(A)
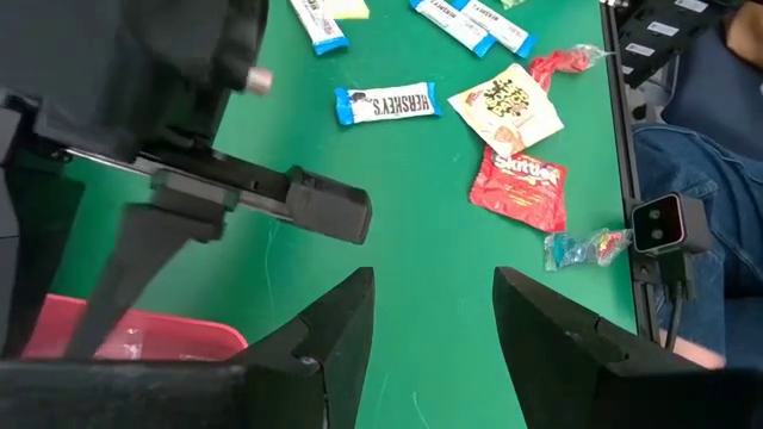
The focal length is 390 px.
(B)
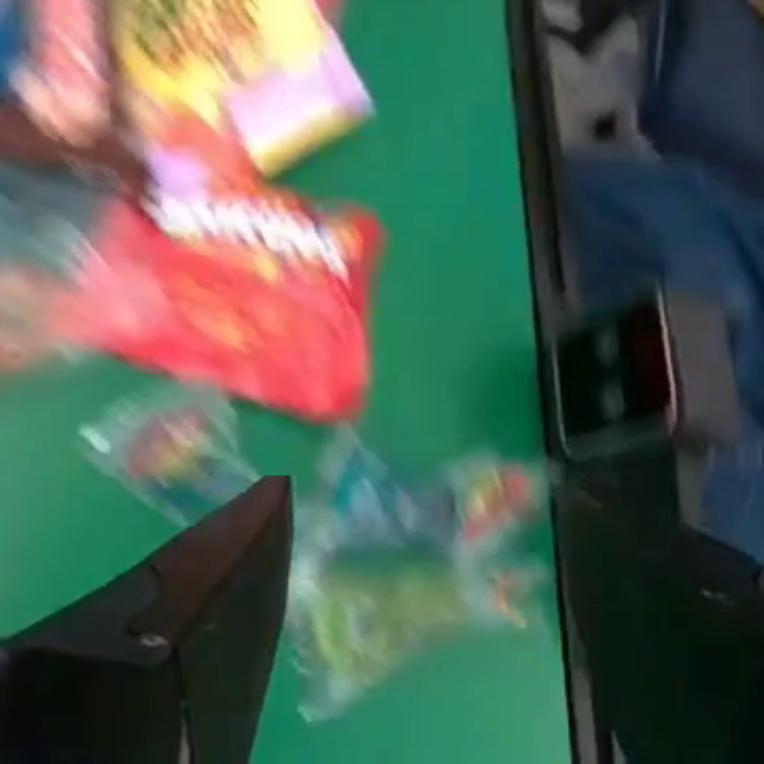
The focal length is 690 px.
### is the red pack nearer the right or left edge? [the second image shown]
left

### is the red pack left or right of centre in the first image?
right

